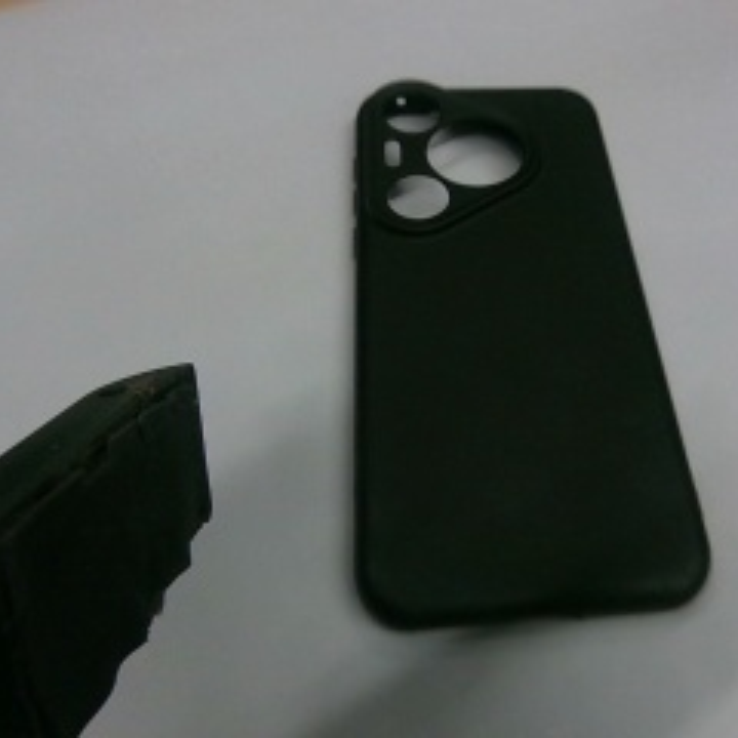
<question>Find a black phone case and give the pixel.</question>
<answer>x=515, y=352</answer>
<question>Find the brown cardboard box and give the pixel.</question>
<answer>I can't answer that: there isn't a brown cardboard box in the photo.</answer>
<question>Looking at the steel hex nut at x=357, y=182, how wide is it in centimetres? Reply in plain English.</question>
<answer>I don't see the steel hex nut anywhere in the frame.</answer>
